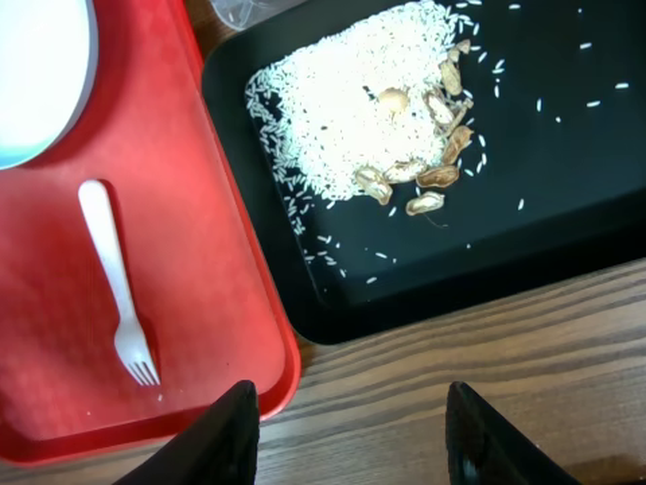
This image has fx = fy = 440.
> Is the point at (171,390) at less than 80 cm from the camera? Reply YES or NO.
YES.
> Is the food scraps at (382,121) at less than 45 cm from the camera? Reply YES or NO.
YES.
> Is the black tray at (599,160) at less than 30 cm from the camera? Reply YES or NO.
YES.
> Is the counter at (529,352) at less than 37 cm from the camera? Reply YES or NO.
YES.
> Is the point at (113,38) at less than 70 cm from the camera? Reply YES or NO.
YES.
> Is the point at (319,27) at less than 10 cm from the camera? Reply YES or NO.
NO.
